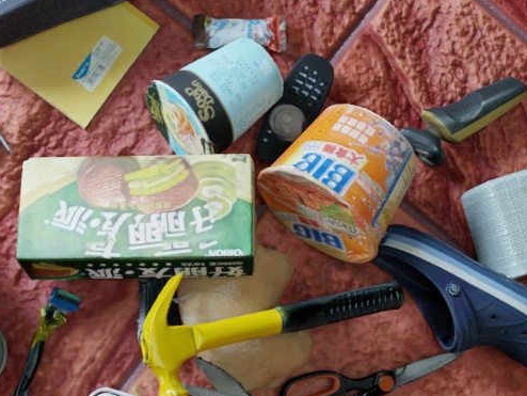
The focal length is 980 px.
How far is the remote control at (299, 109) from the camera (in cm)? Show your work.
Edge pixels: (321, 57), (266, 164)
Actual size across the view: about 13.6 cm
Apparent size = sqrt((321 - 266)^2 + (164 - 57)^2) = 120 px
Depth = focal length * actual size / apparent size = 980 * 13.6 / 120 = 111.1 cm
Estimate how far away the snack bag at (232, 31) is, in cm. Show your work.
Edge pixels: (192, 32), (286, 34)
Actual size across the view: about 10.5 cm
Apparent size = sqrt((286 - 192)^2 + (34 - 32)^2) = 94 px
Depth = focal length * actual size / apparent size = 980 * 10.5 / 94 = 109.5 cm
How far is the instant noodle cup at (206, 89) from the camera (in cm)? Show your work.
Edge pixels: (159, 129), (278, 70)
Actual size across the view: about 14.2 cm
Apparent size = sqrt((278 - 159)^2 + (129 - 70)^2) = 133 px
Depth = focal length * actual size / apparent size = 980 * 14.2 / 133 = 104.6 cm
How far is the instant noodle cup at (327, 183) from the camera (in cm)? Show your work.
Edge pixels: (384, 119), (299, 238)
Actual size across the view: about 15.6 cm
Apparent size = sqrt((384 - 299)^2 + (238 - 119)^2) = 146 px
Depth = focal length * actual size / apparent size = 980 * 15.6 / 146 = 104.7 cm
